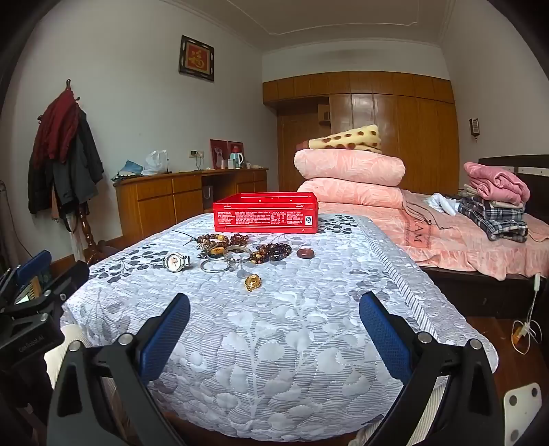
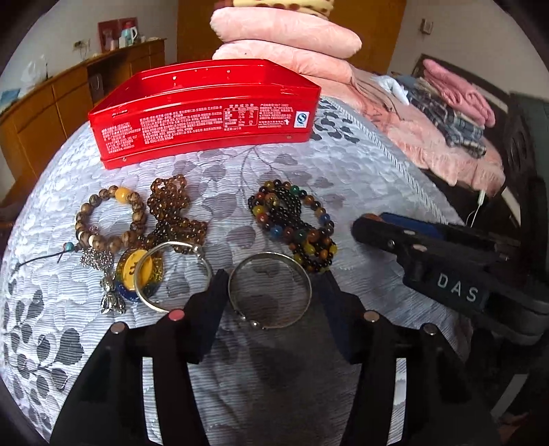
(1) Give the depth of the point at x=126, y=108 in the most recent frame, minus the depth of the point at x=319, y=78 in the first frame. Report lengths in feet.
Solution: -9.5 ft.
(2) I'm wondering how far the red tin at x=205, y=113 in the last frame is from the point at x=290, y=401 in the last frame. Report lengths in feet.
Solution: 0.7 ft.
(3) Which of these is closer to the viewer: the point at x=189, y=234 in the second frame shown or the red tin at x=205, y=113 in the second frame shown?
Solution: The point at x=189, y=234 in the second frame shown.
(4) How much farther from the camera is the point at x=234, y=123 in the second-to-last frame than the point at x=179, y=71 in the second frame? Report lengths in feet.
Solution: 9.2 ft.
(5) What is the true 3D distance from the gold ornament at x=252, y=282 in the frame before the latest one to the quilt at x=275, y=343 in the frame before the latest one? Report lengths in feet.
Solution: 0.4 ft.
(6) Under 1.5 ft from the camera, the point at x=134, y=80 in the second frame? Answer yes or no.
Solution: Yes.
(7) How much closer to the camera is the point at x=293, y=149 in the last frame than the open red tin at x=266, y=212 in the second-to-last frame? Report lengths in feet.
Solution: 0.8 ft.
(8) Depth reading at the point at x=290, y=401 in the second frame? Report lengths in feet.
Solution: 0.3 ft.
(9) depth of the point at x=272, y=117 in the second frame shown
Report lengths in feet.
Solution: 0.6 ft.
